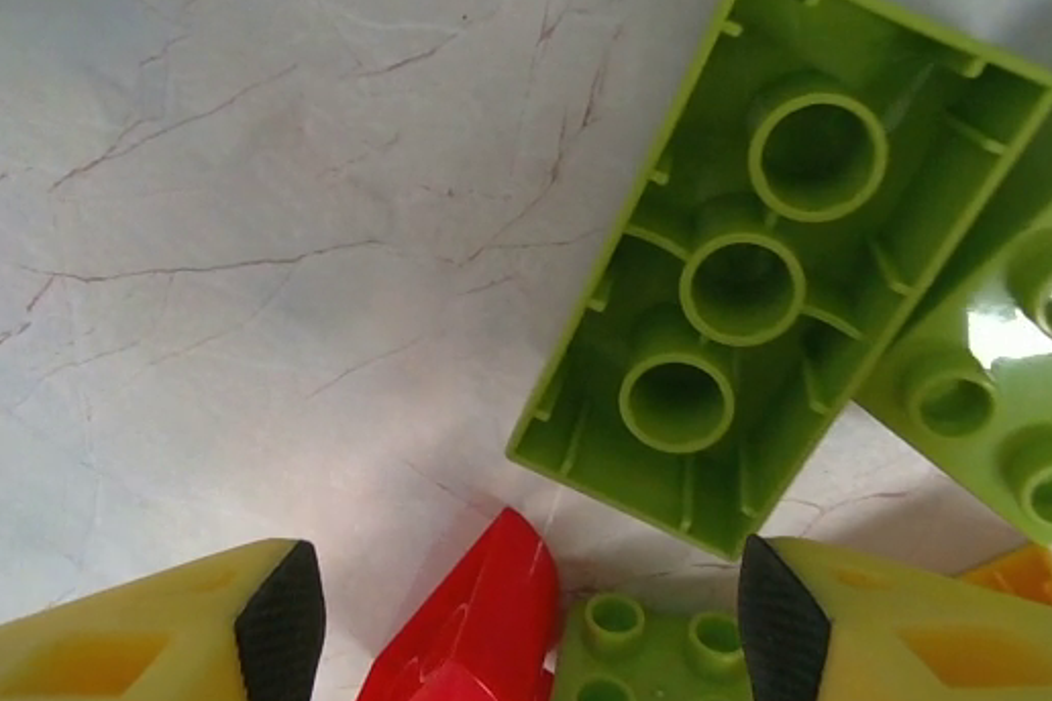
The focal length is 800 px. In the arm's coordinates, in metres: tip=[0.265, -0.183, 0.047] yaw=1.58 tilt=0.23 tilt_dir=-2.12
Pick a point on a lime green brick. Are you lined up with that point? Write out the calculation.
Lime green brick: pixel (649, 687)
Where the gripper would land: (568, 438)
Gap right in the image ≈ 0.014 m
Gap up in the image ≈ -0.030 m
Image right, in the arm's axes = (cos(yaw), sin(yaw)) = (cos(1.58), sin(1.58)) = (-0.009, 1.000)
Image up, in the arm's axes = (-sin(yaw), cos(yaw)) = (-1.000, -0.009)
Move = gap right × image right + gap up × image up = 0.014 × (-0.009, 1.000) + (-0.030) × (-1.000, -0.009) = (0.030, 0.014) m
Target = tip + move = (0.265, -0.183) + (0.030, 0.014) = (0.295, -0.169) m
Length of the move = √(0.030² + 0.014²) = 0.033 m
Lined up (within 0.02 m)? 0.033 ≥ 0.02, so no
